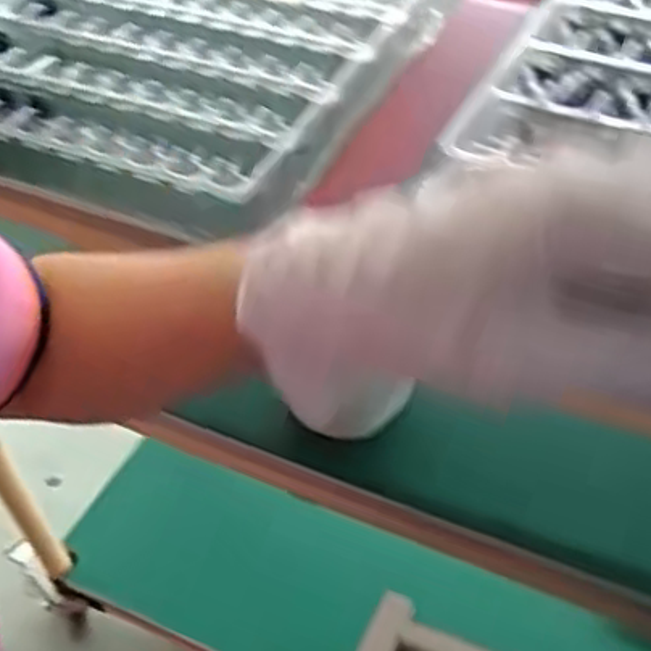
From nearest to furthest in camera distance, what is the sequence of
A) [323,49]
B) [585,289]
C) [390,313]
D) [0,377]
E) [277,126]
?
[585,289] < [390,313] < [0,377] < [277,126] < [323,49]

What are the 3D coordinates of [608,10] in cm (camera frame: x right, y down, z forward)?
(14.5, -16.2, 45.6)

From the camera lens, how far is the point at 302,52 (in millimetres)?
540

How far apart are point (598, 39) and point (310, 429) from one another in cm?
29.6

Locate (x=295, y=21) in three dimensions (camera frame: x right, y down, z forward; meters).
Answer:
(-0.018, -0.187, 0.559)

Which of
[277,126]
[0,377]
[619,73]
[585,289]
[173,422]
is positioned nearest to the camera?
[585,289]

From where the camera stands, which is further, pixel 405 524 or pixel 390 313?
pixel 405 524

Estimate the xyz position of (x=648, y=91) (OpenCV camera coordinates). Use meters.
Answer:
(0.146, -0.106, 0.401)

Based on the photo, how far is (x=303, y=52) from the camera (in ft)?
1.773

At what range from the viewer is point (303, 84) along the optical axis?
513 mm

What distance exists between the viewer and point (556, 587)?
53.2 centimetres

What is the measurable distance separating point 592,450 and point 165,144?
308mm

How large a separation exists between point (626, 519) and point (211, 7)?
0.415 meters

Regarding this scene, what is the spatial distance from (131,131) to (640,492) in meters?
0.365

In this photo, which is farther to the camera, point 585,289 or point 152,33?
point 152,33

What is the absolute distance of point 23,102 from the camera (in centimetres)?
51.7

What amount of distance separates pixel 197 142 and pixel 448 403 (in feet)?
0.725

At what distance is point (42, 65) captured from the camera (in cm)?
54.1

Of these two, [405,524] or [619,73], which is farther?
[405,524]

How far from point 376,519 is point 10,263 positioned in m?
0.309

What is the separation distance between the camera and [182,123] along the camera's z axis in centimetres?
49.8

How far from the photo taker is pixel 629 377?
0.225m

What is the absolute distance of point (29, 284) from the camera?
0.360 metres
